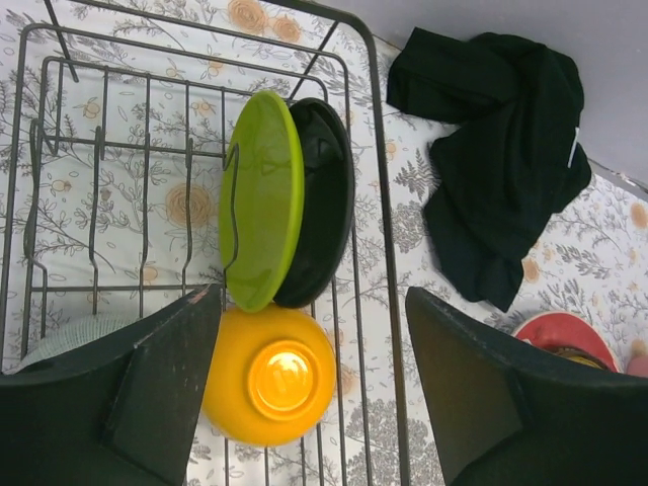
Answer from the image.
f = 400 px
Depth-wise, along the approach, the green plate at (264, 164) lies in front of the fingers by 113 mm.
Comparing distances from the fingertips to the black plate at (329, 184) and to the dish rack at (73, 55), the shorter one belongs to the black plate.
I need to move sideways to line up with the green plate at (264, 164), and the move is 31 mm left.
